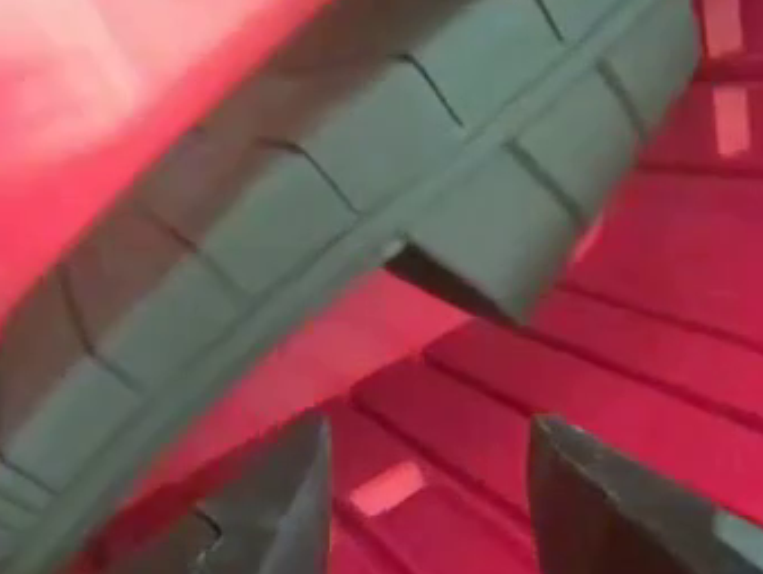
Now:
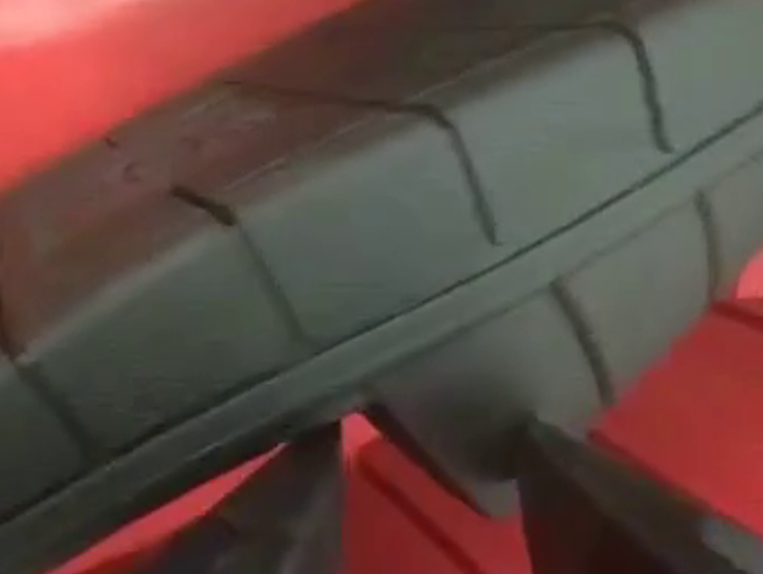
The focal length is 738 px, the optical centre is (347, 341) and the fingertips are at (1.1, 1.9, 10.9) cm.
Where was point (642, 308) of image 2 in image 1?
[578, 149]
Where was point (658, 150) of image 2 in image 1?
[558, 41]
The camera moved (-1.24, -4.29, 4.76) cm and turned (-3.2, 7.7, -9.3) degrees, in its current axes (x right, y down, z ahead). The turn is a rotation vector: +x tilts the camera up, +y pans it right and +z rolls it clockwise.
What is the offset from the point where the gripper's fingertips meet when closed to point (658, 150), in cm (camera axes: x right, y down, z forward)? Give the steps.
In image 1: (558, 41)
Lens distortion: small
Corrected for the turn = (558, 41) rotated by (3.2, -7.7, 9.3) degrees = (506, 33)
Shift in x = 506 - 658 = -152 px
Pixels from centre = 506 - 347 = 159 px
Depth = (focal length * move right - pixels from centre * move ahead) / shift = (738 * (-1.24) - 159 * 4.76) / (-152) = (-915.12 - 756.84) / (-152) = -1671.96 / (-152) = 11.0 cm
Right of the camera = (x - centre x) * depth / focal length = (658 - 347) * 11.0 / 738 = 4.6 cm
Down from the camera = (y - centre y) * depth / focal length = (150 - 341) * 11.0 / 738 = -2.8 cm
Offset = (right, down, depth) - fingertips = (4.6, -2.8, 11.0) - (1.1, 1.9, 10.9) = (3.5, -4.7, 0.1) cm
Would the fingertips close on that exact spot? no
